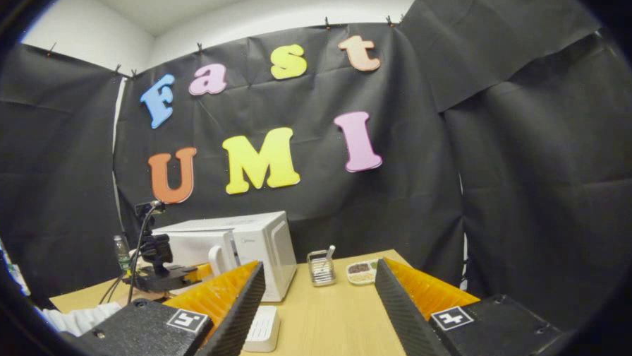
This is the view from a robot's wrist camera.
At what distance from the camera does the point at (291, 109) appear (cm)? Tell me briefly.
It's roughly 105.0 centimetres from the lens.
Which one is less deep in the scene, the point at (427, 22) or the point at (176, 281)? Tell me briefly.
Closer: the point at (176, 281)
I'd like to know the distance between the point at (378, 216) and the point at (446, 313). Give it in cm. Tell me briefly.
My estimate is 91.0 centimetres.
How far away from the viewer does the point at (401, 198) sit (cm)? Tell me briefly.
Maybe 94.1 centimetres.
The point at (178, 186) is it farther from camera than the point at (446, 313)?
Yes.
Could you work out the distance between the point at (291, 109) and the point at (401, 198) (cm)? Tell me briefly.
My estimate is 69.6 centimetres.
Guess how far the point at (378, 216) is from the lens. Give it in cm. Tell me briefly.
Roughly 94.3 centimetres.
